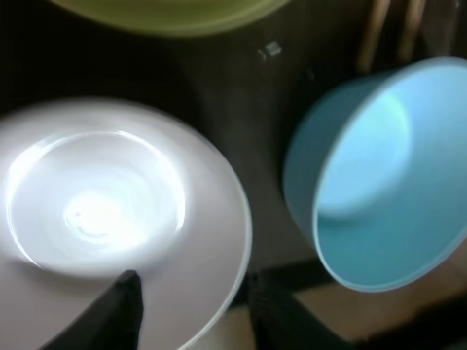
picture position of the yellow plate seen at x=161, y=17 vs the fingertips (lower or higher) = higher
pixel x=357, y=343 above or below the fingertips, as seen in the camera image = below
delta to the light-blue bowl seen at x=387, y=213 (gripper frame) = 13.0 cm right, 4.1 cm down, 10.4 cm forward
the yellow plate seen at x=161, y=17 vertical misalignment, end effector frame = 7.3 cm up
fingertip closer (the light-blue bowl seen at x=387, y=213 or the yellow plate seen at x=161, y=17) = yellow plate
